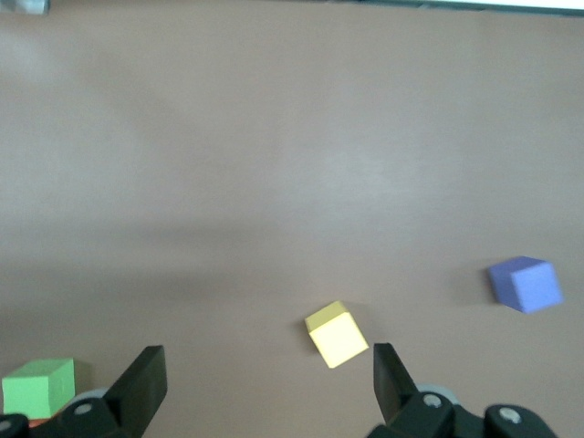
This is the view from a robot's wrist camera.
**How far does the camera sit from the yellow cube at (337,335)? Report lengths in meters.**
0.489 m.

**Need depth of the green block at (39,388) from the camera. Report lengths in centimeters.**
47.6 cm.

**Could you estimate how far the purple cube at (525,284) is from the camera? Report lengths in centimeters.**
49.8 cm.

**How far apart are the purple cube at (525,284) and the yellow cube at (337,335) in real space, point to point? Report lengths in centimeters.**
27.8 cm.

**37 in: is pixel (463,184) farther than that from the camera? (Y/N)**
N.

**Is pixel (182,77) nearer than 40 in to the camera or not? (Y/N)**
Y.

